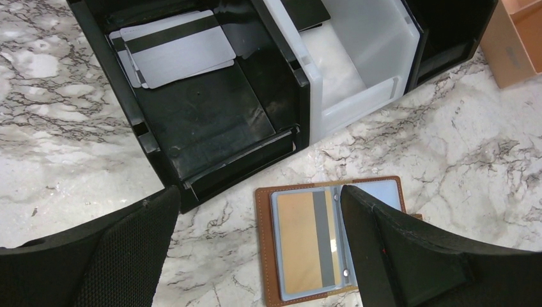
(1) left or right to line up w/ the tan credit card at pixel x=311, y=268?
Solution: right
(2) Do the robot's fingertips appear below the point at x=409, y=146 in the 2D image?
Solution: yes
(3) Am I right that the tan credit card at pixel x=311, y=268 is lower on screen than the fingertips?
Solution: yes
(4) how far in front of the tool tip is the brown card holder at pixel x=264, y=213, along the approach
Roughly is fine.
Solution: 0.04 metres
